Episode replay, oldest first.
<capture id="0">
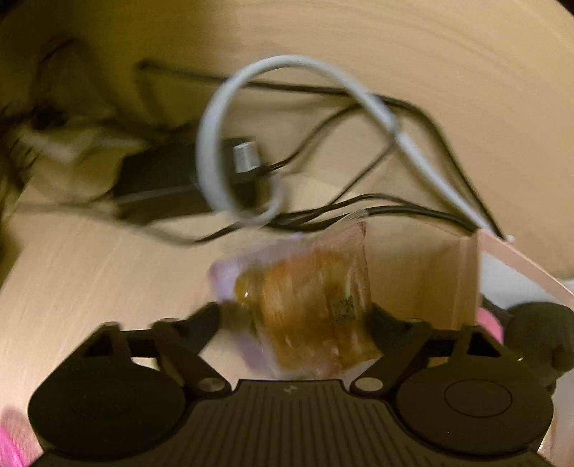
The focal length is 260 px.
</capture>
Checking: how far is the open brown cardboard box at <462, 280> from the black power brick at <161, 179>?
Around 8 inches.

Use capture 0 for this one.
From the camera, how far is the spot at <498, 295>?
I'd estimate 7 inches.

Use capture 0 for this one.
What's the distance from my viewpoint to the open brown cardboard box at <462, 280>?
That's 6 inches.

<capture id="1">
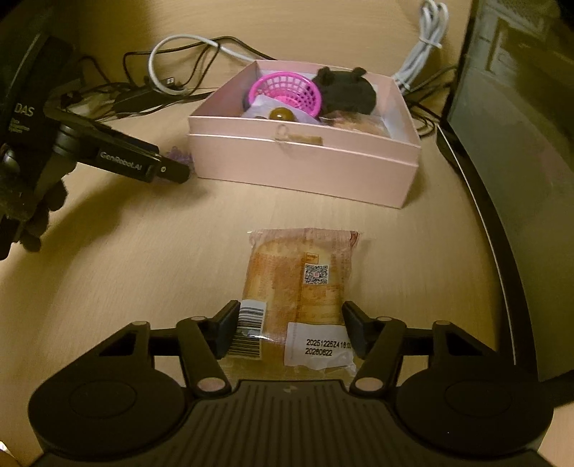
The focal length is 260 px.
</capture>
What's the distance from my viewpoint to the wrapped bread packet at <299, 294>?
About 5 inches.

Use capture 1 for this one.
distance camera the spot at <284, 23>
About 12 inches.

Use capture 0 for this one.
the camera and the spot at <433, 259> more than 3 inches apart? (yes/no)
yes

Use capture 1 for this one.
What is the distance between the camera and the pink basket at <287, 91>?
12 inches.

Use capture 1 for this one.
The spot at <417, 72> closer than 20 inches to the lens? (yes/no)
yes

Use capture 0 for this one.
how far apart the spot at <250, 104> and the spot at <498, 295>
Around 10 inches, point to point.

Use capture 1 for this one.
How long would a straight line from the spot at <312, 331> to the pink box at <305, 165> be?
6 inches

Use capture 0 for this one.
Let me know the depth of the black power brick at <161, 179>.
About 7 inches from the camera.

